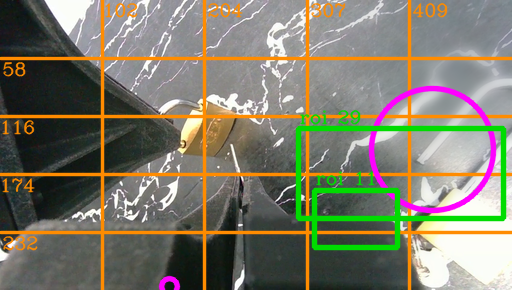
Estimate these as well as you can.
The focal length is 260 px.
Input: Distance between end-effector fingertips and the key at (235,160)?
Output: approximately 3.4 centimeters
